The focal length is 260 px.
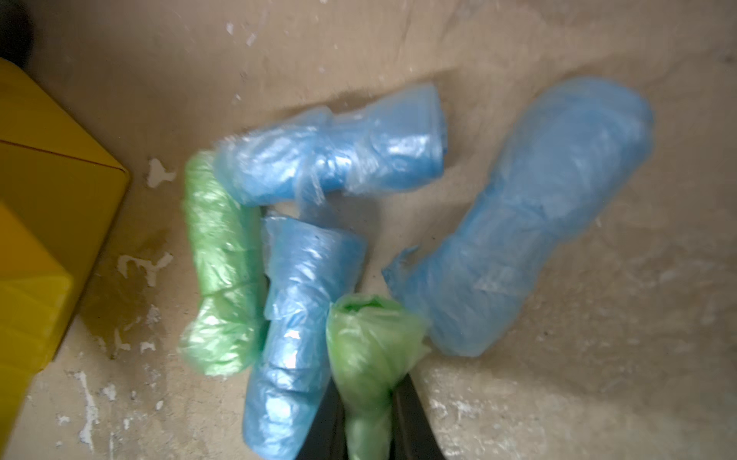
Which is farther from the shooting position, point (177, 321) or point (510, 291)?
point (177, 321)

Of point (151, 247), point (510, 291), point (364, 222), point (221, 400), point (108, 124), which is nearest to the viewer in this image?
point (510, 291)

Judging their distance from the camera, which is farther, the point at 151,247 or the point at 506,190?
the point at 151,247

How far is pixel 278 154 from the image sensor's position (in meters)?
0.116

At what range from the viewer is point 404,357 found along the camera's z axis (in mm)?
80

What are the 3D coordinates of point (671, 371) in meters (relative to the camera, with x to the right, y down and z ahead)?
(0.118, 0.051, 0.099)

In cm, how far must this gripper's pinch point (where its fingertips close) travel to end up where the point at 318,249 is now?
5.0

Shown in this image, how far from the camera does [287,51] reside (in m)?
0.162

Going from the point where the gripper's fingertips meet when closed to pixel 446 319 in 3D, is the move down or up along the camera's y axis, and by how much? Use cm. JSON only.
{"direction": "up", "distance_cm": 2.0}

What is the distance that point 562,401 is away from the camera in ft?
0.359

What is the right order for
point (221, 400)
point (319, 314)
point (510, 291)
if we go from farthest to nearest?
point (221, 400) → point (319, 314) → point (510, 291)

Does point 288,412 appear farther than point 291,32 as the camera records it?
No

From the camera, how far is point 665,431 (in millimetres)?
99

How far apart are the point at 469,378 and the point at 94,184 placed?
0.264 m

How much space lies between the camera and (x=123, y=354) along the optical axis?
197 mm

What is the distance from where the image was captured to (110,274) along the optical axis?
0.205m

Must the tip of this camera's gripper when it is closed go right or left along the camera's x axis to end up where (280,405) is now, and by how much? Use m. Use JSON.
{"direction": "left", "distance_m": 0.038}

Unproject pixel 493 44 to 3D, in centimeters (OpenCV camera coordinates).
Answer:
(6.1, -8.3, 12.5)

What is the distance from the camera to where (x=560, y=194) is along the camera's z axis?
8.7 cm

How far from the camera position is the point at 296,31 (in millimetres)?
160

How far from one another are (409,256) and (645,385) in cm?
10.3

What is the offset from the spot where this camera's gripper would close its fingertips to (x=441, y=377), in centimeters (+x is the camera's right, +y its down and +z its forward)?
(3.5, 1.6, 3.0)

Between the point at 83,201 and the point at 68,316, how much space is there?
0.329 ft

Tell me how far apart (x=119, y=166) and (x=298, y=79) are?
0.151m

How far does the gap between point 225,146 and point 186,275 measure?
109mm

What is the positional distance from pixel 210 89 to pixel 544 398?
254mm

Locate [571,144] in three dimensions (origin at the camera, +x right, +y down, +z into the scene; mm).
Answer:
(69, -26, 86)
